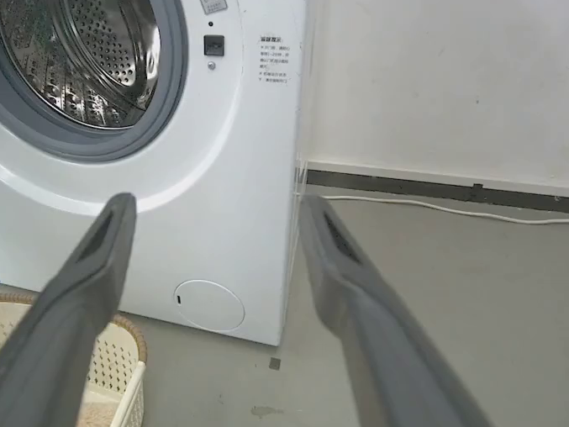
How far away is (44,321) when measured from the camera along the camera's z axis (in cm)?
6.7

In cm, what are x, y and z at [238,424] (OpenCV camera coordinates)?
(-6.5, 29.1, 58.9)

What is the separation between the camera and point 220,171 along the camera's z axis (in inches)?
19.20

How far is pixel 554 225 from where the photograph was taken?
1012mm

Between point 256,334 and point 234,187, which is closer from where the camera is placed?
point 234,187

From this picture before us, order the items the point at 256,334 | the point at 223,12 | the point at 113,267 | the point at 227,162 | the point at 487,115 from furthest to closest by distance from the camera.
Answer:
the point at 487,115
the point at 256,334
the point at 227,162
the point at 223,12
the point at 113,267

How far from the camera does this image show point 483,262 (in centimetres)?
90.1

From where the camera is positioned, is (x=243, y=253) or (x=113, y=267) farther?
(x=243, y=253)

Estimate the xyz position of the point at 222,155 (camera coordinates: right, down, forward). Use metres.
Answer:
(-0.072, -0.068, 0.475)

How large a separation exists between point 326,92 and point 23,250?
2.334ft

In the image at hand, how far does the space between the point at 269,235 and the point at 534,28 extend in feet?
2.286

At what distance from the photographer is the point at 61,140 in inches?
20.82

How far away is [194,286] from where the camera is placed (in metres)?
0.609

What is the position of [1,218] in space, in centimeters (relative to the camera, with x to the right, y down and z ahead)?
(-45.3, 1.0, 59.6)

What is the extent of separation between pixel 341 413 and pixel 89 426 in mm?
341

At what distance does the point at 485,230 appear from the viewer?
38.98 inches

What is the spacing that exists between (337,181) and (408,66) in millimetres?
314

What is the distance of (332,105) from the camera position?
0.980 meters

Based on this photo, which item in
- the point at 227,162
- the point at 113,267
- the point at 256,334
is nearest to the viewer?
the point at 113,267

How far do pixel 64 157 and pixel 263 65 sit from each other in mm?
323

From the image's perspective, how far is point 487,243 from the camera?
95.1 centimetres

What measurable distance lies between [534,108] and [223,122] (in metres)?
0.754
